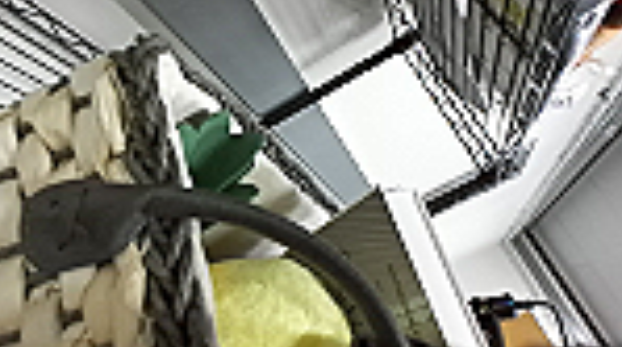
### Which object, the point at [419, 106] or the point at [89, 35], has more distance to the camera?
A: the point at [419, 106] B: the point at [89, 35]
A: the point at [419, 106]

### Where along the depth axis is the point at [486, 211], counting from the camera?
A: 2761 mm B: 5532 mm C: 1379 mm
A: 2761 mm

### please estimate depth for the point at [540, 261]
A: 1206 mm B: 2217 mm C: 4077 mm
C: 4077 mm

### If you measured from the camera, would the point at [536, 269] or the point at [398, 43] be closer?
A: the point at [536, 269] B: the point at [398, 43]
B: the point at [398, 43]

